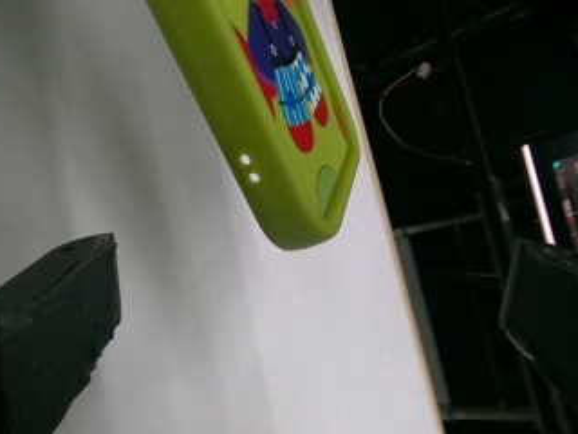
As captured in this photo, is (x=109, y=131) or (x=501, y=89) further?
(x=501, y=89)

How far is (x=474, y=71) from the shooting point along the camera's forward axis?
1414mm

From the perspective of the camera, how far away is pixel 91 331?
0.072m

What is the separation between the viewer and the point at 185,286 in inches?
6.63

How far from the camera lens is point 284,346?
223 mm

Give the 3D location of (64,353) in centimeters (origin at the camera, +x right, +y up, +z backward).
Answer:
(-3.7, -2.3, -6.3)

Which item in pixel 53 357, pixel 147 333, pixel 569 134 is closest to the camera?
pixel 53 357

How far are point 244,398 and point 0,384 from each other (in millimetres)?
150

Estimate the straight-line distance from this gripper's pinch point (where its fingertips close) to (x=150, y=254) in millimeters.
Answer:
74

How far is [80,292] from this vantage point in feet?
0.219

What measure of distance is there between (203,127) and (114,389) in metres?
0.131

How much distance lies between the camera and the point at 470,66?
1.421 metres

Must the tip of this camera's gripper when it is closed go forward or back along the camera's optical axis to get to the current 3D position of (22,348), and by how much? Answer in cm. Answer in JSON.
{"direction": "back", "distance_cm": 6.0}

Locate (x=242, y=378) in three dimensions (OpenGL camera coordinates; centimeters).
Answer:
(-2.2, -7.7, -18.6)

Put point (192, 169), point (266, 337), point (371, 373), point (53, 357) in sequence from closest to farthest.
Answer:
1. point (53, 357)
2. point (192, 169)
3. point (266, 337)
4. point (371, 373)

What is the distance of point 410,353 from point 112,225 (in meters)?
0.362

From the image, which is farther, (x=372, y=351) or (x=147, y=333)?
(x=372, y=351)

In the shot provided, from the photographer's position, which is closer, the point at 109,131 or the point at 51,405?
the point at 51,405

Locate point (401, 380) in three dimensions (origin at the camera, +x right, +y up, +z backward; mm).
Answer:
(106, -154, -373)

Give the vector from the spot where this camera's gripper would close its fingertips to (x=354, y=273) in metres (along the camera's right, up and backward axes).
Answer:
(0.053, -0.042, -0.228)

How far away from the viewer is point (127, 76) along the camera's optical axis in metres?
0.168

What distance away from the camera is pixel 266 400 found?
0.648 feet

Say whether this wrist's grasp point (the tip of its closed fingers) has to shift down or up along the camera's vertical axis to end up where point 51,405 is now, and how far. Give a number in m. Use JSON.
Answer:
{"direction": "down", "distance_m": 0.024}

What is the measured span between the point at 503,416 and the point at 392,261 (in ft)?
4.987

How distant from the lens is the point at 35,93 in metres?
0.130

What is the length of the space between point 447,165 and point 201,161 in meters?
1.432

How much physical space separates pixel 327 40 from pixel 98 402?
40.8cm
